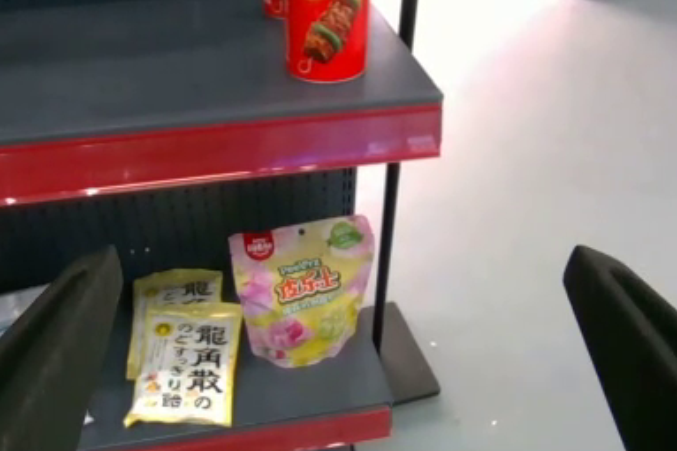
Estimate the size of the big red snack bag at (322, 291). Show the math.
Actual size ≈ 16.2 cm
Edges: (242, 304), (366, 284)
Size in the image = √((366 − 242)² + (304 − 284)²) = 126 px
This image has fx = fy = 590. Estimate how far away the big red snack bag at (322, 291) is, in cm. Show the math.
Depth = focal length × actual size / size in the image = 590 × 16.2 / 126 = 75.9 cm
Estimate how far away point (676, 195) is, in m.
2.029
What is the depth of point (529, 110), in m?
2.377
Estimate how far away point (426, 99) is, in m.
0.451
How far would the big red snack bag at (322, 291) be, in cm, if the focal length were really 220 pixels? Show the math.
Depth = focal length × actual size / size in the image = 220 × 16.2 / 126 = 28.3 cm
